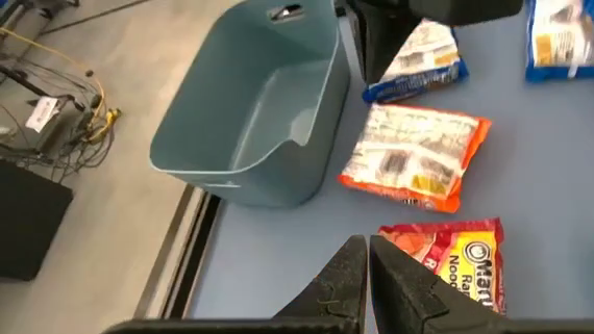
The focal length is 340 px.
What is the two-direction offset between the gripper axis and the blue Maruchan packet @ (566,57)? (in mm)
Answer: 226 millimetres to the right and 67 millimetres up
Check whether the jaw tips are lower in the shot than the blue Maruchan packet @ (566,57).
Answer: yes
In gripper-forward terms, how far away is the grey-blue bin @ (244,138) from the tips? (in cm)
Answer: 40.3 centimetres
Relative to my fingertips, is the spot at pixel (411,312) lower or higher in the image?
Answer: lower
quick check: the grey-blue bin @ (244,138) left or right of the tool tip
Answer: left
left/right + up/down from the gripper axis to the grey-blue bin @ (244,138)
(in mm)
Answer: 149 millimetres to the left and 44 millimetres down
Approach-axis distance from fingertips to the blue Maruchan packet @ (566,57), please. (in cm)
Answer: 27.5 centimetres
